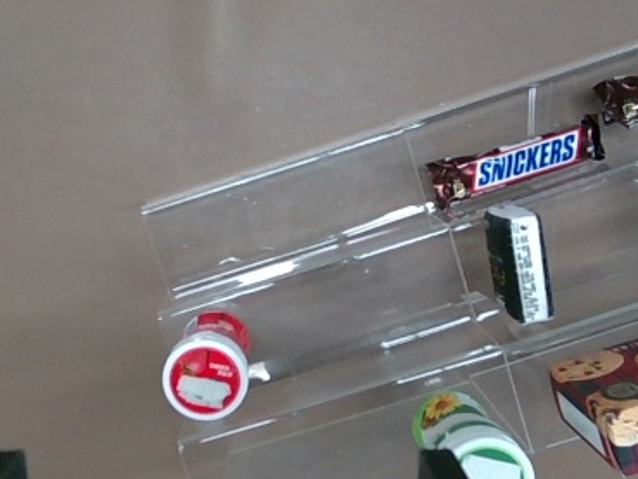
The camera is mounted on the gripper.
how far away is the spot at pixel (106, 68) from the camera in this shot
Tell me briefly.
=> Roughly 562 millimeters.
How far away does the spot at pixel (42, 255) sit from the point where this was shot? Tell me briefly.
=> Depth: 580 millimeters.
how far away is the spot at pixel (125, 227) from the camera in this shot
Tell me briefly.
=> Roughly 579 millimeters.
